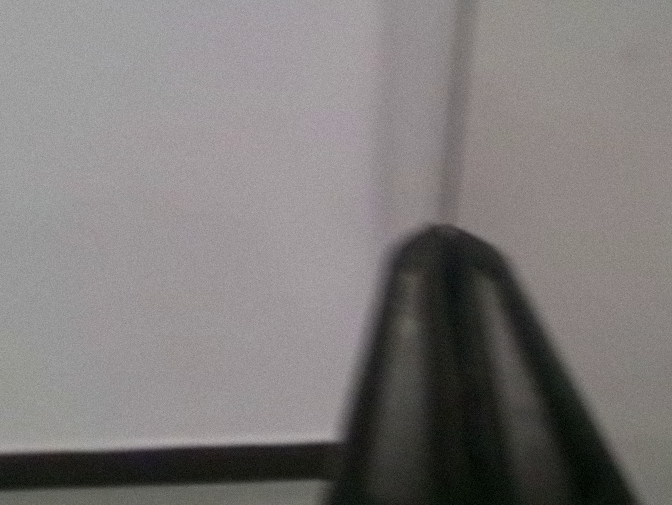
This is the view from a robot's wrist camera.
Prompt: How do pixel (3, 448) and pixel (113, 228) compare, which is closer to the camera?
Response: Pixel (113, 228).

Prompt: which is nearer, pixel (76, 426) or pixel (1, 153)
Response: Pixel (1, 153).

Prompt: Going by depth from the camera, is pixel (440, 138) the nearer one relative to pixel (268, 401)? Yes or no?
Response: Yes.

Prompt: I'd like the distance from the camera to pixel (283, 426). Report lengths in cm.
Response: Approximately 105.5 cm.

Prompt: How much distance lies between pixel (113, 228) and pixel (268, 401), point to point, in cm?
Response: Approximately 30.6 cm.

